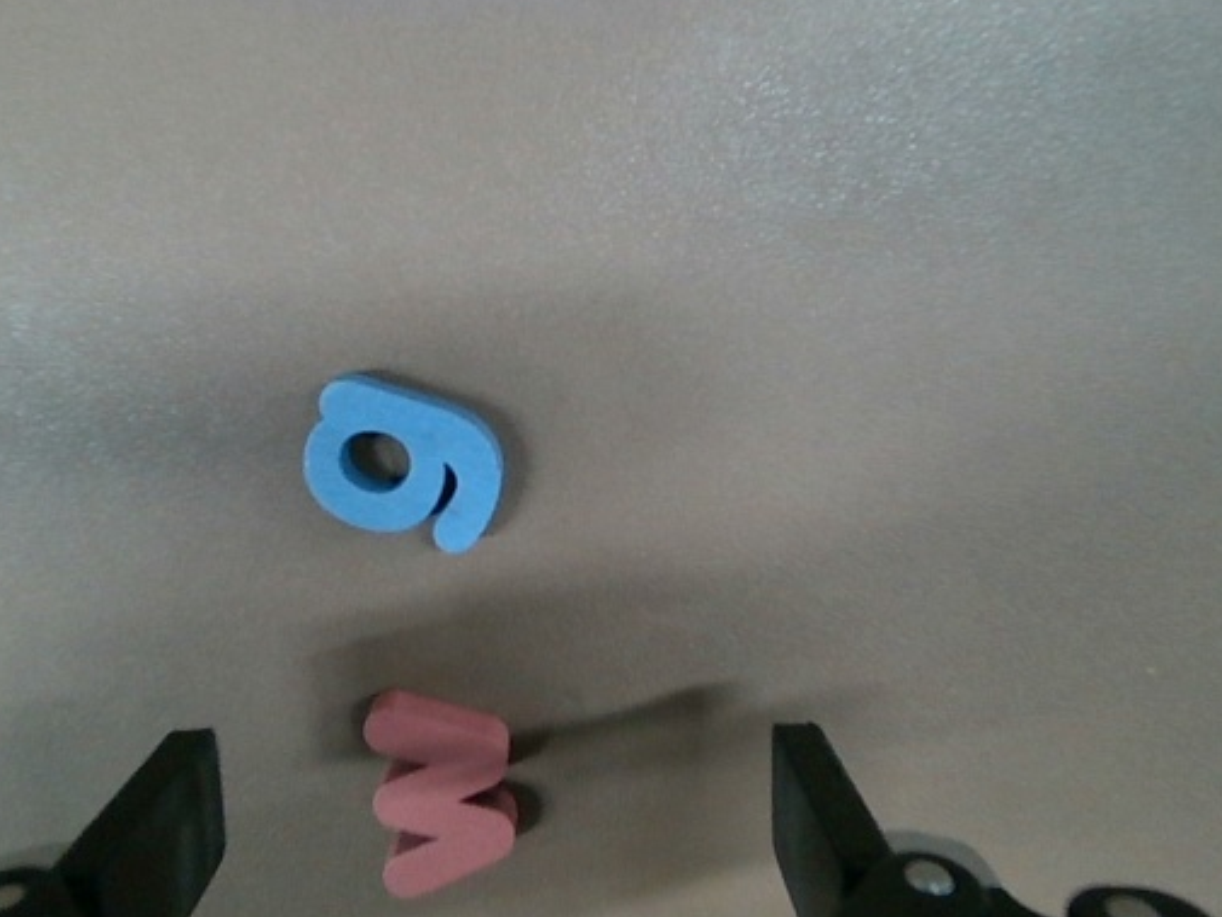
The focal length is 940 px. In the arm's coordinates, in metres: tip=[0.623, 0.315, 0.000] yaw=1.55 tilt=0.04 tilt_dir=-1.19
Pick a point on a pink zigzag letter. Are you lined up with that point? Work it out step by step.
Pink zigzag letter: pixel (439, 787)
Spot straight below the gripper: (497, 739)
Offset right in the picture ≈ -0.010 m
Offset up in the picture ≈ -0.007 m
Picture right, in the arm's axes = (cos(yaw), sin(yaw)) = (cos(1.55), sin(1.55)) = (0.021, 1.000)
Picture up, in the arm's axes = (-sin(yaw), cos(yaw)) = (-1.000, 0.021)
Move = offset right * picture right + offset up * picture up = -0.010 * (0.021, 1.000) + (-0.007) * (-1.000, 0.021) = (0.007, -0.010) m
New position = tip + move = (0.623, 0.315) + (0.007, -0.010) = (0.630, 0.305) m
Distance to move = sqrt(0.007^2 + (-0.010)^2) = 0.012 m
Lined up (within 0.02 m)? 0.012 < 0.02, so yes
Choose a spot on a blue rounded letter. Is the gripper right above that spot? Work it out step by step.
Blue rounded letter: pixel (402, 463)
Spot straight below the gripper: (497, 739)
Offset right in the picture ≈ -0.015 m
Offset up in the picture ≈ 0.049 m
Picture right, in the arm's axes = (cos(yaw), sin(yaw)) = (cos(1.55), sin(1.55)) = (0.021, 1.000)
Picture up, in the arm's axes = (-sin(yaw), cos(yaw)) = (-1.000, 0.021)
Move = offset right * picture right + offset up * picture up = -0.015 * (0.021, 1.000) + 0.049 * (-1.000, 0.021) = (-0.049, -0.014) m
New position = tip + move = (0.623, 0.315) + (-0.049, -0.014) = (0.574, 0.301) m
Distance to move = sqrt((-0.049)^2 + (-0.014)^2) = 0.051 m
Lined up (within 0.02 m)? 0.051 >= 0.02, so no
